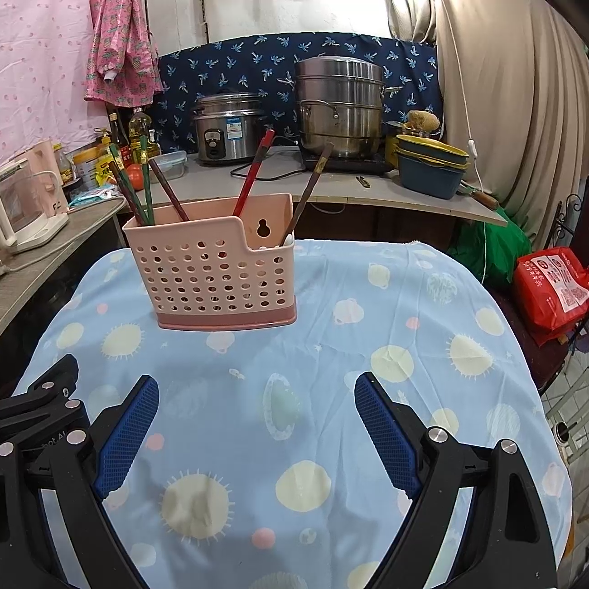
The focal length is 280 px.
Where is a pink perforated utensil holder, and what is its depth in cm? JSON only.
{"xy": [209, 277], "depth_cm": 30.7}
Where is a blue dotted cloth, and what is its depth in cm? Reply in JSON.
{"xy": [256, 481], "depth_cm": 20.7}
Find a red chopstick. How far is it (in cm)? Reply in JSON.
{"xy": [269, 136], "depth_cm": 25.4}
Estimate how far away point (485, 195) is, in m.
0.586
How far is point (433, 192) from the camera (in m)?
0.605
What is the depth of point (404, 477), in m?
0.060
